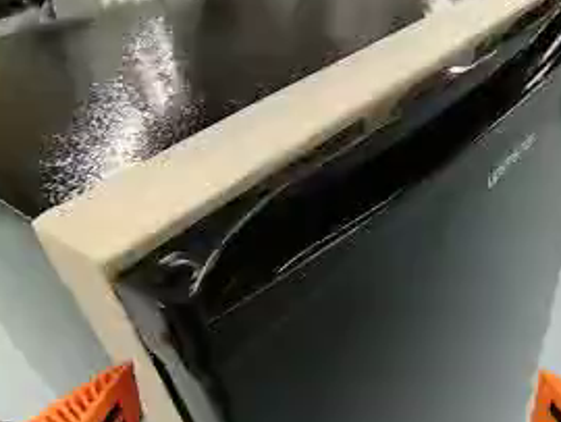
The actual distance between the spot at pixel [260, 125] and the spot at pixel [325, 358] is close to 0.110 meters.
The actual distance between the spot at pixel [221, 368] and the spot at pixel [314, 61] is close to 0.203 meters.
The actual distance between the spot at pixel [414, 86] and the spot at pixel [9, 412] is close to 1.178 meters.
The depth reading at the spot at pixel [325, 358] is 0.211 meters.
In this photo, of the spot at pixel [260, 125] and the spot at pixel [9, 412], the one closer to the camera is the spot at pixel [260, 125].
